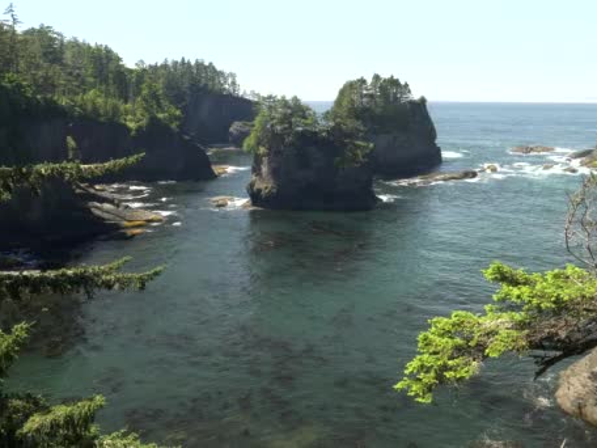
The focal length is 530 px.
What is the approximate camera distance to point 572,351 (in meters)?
14.2

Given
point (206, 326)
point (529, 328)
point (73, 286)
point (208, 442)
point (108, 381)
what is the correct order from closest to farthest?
point (73, 286) < point (529, 328) < point (208, 442) < point (108, 381) < point (206, 326)

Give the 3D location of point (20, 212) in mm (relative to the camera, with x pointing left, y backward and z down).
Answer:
(32407, -61415, -1289)

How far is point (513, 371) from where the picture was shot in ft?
107

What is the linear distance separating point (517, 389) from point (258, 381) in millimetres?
15045

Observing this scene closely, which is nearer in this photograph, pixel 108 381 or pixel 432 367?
pixel 432 367

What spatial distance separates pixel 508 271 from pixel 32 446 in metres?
13.1

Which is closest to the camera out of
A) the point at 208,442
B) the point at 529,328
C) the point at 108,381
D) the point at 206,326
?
the point at 529,328

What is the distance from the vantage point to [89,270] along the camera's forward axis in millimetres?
11266

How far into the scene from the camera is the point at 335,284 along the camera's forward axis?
158ft

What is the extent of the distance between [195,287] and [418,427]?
25971 mm

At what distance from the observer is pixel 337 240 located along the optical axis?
63750mm

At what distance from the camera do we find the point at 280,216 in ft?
252

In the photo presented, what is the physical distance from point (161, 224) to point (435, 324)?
58187 millimetres

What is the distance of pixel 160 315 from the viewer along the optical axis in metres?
41.6

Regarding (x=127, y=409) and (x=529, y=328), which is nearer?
(x=529, y=328)

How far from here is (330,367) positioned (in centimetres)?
3356

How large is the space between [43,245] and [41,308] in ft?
65.4

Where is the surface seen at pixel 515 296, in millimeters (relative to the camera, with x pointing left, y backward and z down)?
(-5801, -14284, 1947)

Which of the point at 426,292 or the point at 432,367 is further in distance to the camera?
the point at 426,292

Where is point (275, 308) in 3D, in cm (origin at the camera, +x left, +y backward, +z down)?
(187, -4314, 687)

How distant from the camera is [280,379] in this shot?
3221 centimetres

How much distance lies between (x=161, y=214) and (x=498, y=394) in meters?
56.0
